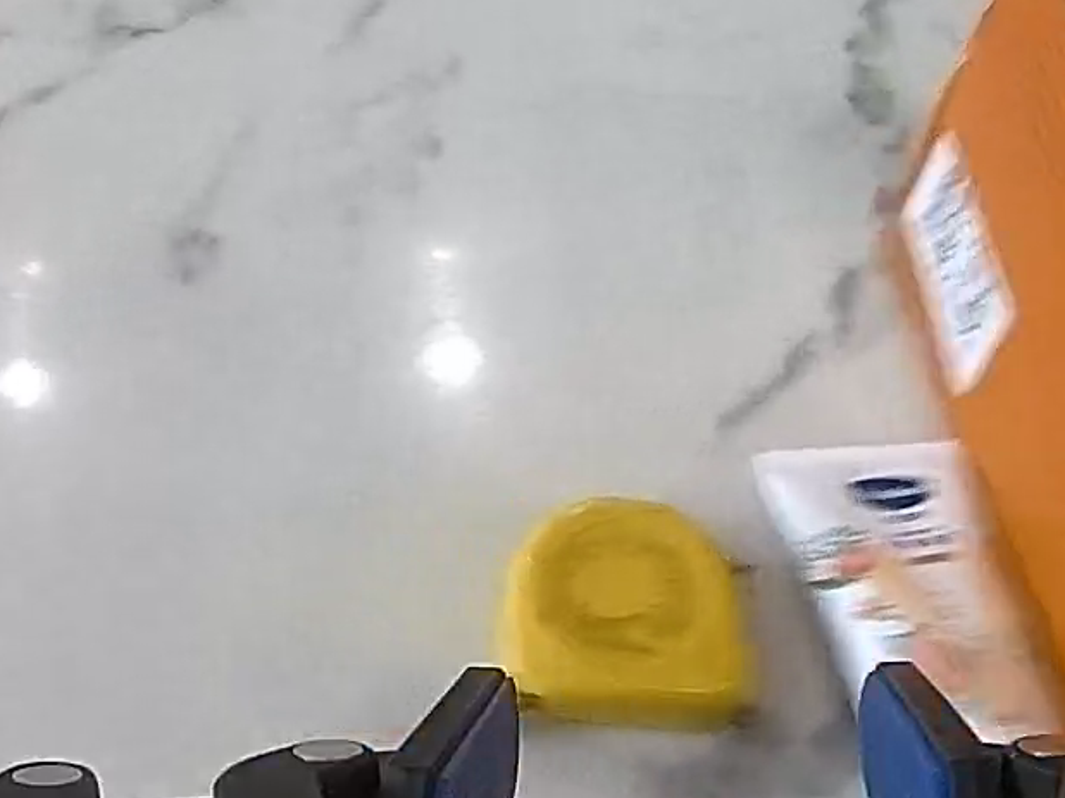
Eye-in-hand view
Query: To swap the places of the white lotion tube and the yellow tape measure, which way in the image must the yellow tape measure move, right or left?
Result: right
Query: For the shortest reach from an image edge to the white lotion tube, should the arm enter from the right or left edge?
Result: right
